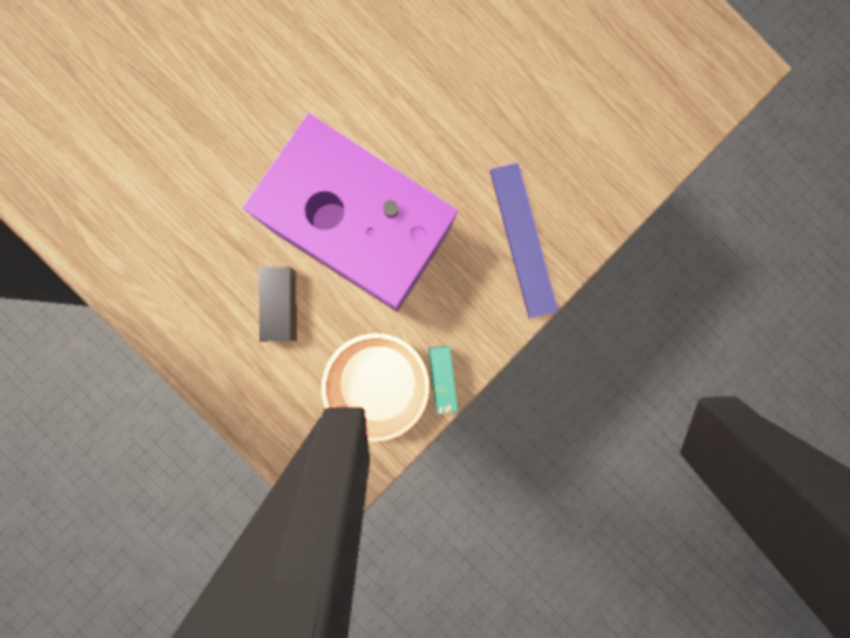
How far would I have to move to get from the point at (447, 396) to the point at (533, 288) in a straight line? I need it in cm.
12.6 centimeters
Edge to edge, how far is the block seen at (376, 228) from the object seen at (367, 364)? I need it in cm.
2.1 centimeters
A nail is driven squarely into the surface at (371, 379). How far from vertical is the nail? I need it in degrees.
0°
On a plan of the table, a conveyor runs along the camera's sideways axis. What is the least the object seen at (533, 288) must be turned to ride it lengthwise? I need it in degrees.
76°
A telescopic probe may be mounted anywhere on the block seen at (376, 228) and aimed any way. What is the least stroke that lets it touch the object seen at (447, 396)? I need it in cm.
4.1 centimeters
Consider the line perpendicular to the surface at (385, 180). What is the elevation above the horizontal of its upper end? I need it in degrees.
90°
